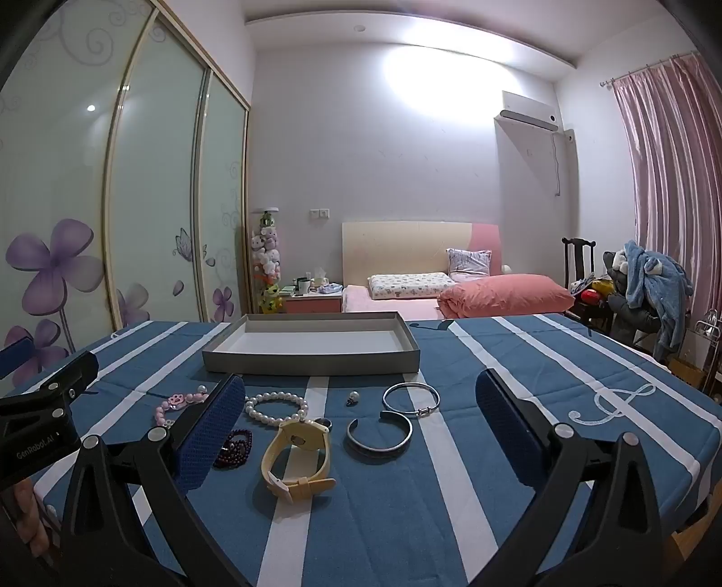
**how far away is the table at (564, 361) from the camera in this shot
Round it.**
0.36m.

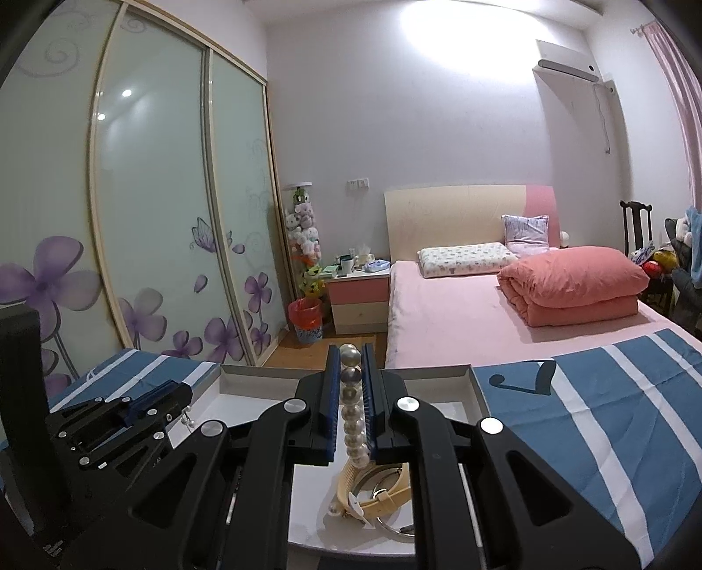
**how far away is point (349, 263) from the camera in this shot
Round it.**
2.00m.

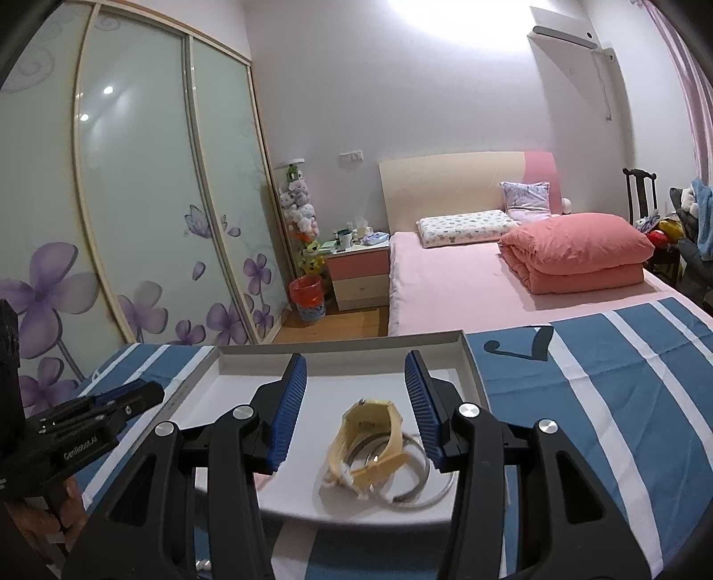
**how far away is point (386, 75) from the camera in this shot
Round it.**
1.63m.

